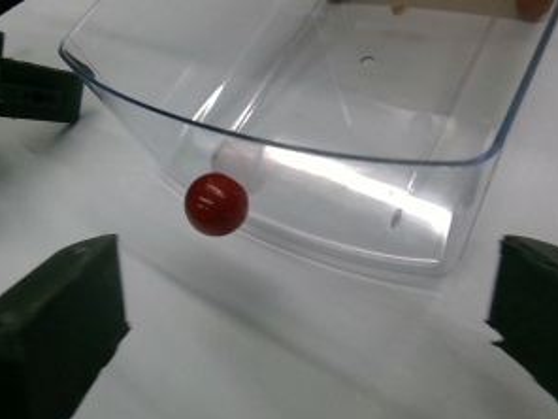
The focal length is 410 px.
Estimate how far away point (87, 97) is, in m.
0.221
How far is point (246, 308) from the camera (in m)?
0.133
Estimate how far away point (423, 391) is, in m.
0.108
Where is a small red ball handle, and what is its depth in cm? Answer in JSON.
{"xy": [215, 204], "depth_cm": 10.9}
